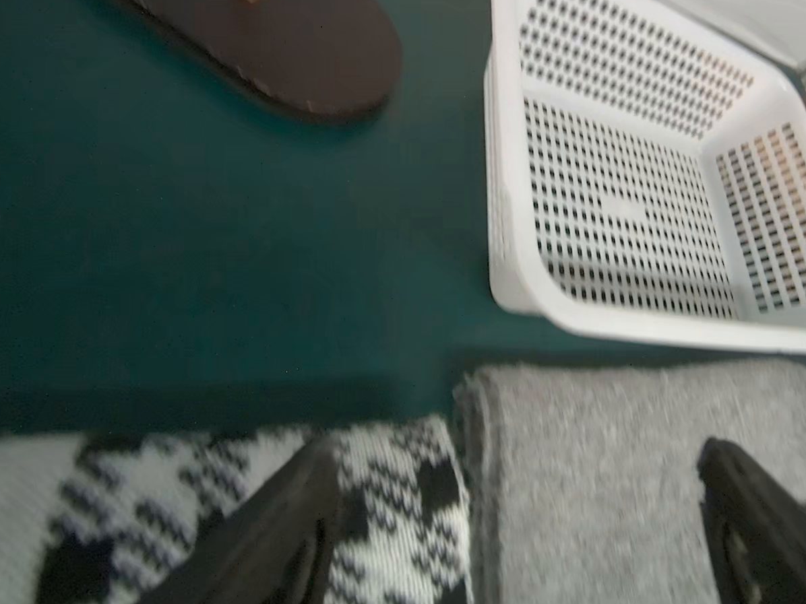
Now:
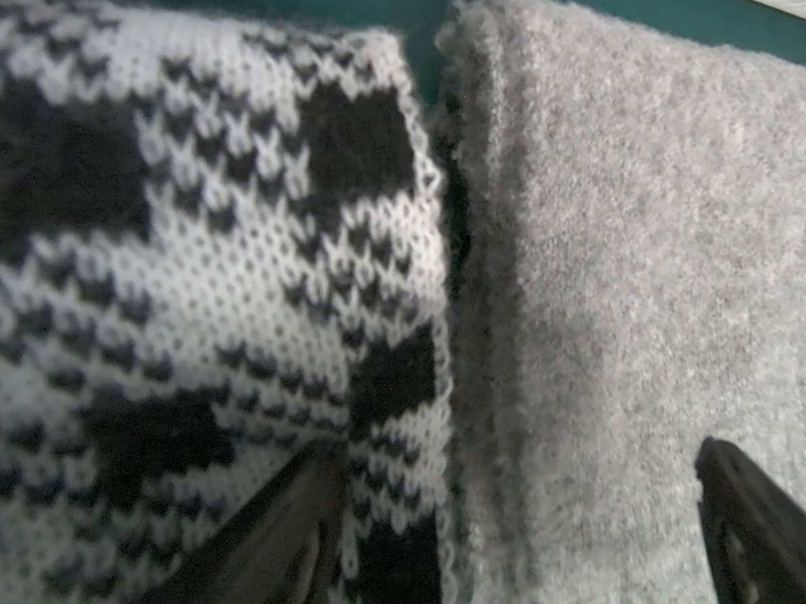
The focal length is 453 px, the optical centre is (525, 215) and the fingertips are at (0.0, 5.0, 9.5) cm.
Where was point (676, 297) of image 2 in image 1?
[587, 538]
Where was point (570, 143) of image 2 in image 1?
[523, 457]
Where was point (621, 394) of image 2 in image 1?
out of view
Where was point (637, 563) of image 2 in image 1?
out of view
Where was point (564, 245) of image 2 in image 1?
[522, 514]
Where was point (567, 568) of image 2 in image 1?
out of view
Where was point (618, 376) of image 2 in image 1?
[556, 593]
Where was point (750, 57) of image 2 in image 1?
[619, 378]
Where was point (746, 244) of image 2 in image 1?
[623, 499]
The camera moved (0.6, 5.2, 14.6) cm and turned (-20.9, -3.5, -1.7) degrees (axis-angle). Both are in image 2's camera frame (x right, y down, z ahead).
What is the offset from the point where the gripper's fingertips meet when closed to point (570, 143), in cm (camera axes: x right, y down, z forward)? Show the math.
Match in image 1: (523, 457)
Lens distortion: small, but non-square pixels can throw off triangulation
Depth by eye: about 12.1 cm
Right of the camera = (x - centre x) * depth / focal length = (570 - 525) * 12.1 / 453 = 1.2 cm
Down from the camera = (y - centre y) * depth / focal length = (143 - 215) * 12.1 / 453 = -1.9 cm
Offset = (right, down, depth) - fingertips = (1.2, -1.9, 12.1) - (0.0, 5.0, 9.5) = (1.2, -6.9, 2.6) cm
Between the fingers? no
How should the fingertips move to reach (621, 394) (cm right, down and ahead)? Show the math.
Match in image 1: out of view, so can't triangulate
Depth by eye: about 13.4 cm
Right of the camera: about 2.9 cm
Down from the camera: about 5.0 cm
Offset = (right, down, depth) - fingertips = (2.9, 5.0, 13.4) - (0.0, 5.0, 9.5) = (2.9, 0.0, 3.9) cm
Between the fingers? no
